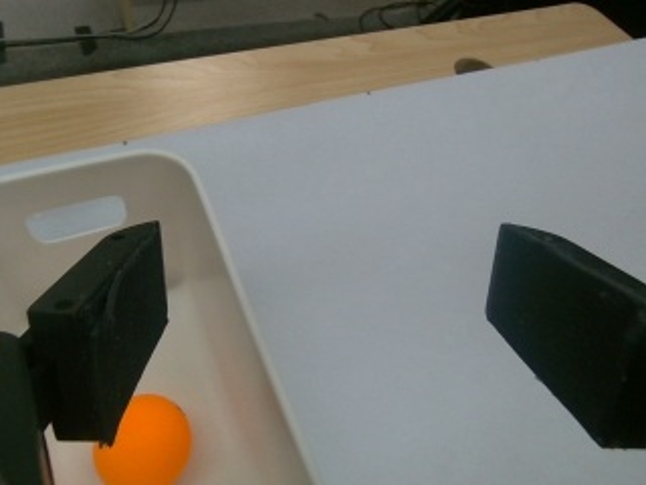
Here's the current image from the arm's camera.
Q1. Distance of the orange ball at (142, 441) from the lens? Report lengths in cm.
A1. 18.1 cm

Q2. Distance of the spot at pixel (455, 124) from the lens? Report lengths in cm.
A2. 37.7 cm

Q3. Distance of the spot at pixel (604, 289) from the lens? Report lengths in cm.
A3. 7.7 cm

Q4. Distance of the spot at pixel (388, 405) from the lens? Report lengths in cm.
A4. 24.1 cm

